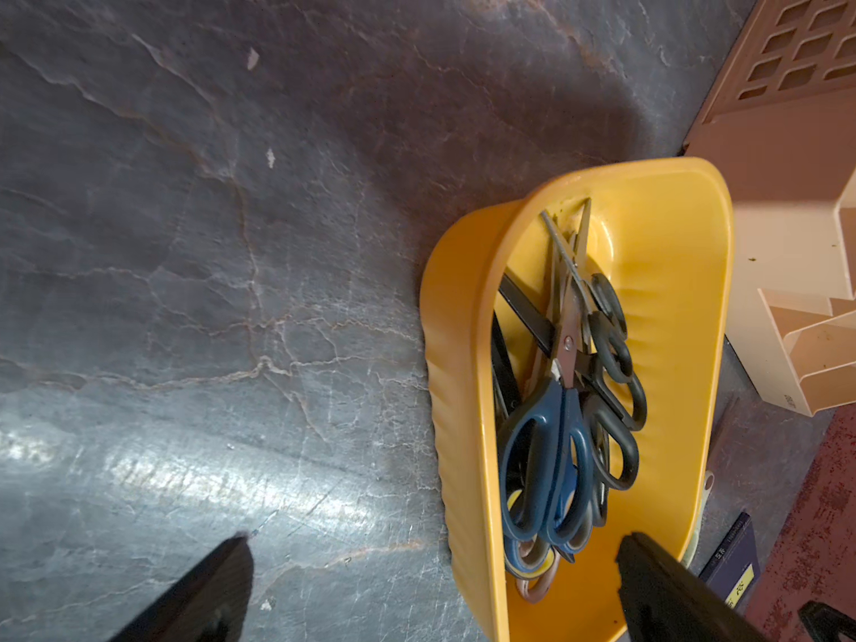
Q1. How far must the fingertips go to be at the yellow box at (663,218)? No need to be exact. Tell me briefly.
A1. Straight-line range from the fingertips to the yellow box: 19cm.

Q2. Determine if the end effector, advanced 20cm along its pointing direction, would still be short of the black scissor handle at (599,414).
A2. no

Q3. Identify whether the black scissor handle at (599,414) is left or right of the gripper in the image. Answer in a sentence.
A3. To grasp the black scissor handle at (599,414), the jaws have to slide right.

